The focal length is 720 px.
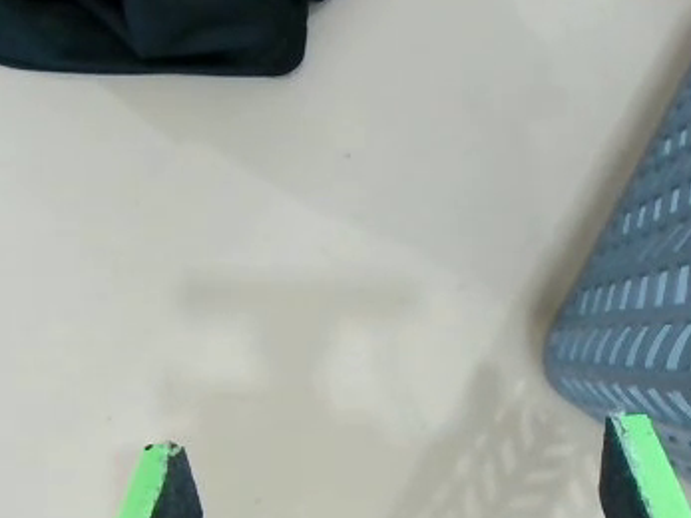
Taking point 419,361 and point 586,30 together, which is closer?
point 419,361

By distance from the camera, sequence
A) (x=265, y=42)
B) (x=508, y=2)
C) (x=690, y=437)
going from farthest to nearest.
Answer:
1. (x=508, y=2)
2. (x=265, y=42)
3. (x=690, y=437)

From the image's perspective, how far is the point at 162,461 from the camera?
0.124 metres

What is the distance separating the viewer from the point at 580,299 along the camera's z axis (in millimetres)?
244

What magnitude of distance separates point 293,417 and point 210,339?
3.9 centimetres

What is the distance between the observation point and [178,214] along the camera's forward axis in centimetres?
25.0

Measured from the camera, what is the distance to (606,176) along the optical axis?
266mm

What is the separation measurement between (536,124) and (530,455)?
124 mm

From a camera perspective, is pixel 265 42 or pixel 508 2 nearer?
pixel 265 42

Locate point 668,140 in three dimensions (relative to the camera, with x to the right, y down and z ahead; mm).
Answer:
(121, -45, 252)

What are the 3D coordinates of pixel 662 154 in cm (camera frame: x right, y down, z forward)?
(11.6, -3.9, 24.7)

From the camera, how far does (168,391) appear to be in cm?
24.3

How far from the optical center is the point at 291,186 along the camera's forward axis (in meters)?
0.255

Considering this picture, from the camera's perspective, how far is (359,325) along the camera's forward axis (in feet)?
0.824

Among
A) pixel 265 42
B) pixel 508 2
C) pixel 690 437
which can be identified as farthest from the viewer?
pixel 508 2

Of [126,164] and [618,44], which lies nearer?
[126,164]

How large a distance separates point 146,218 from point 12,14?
0.304ft

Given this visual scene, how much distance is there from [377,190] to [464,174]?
0.033m

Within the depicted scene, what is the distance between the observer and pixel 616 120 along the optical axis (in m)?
0.269

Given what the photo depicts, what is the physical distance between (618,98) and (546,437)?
13.6 centimetres

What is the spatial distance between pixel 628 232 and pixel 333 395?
4.57 inches

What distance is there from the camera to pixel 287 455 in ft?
0.800

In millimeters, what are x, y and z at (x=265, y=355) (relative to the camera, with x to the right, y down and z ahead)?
(-28, 33, 247)
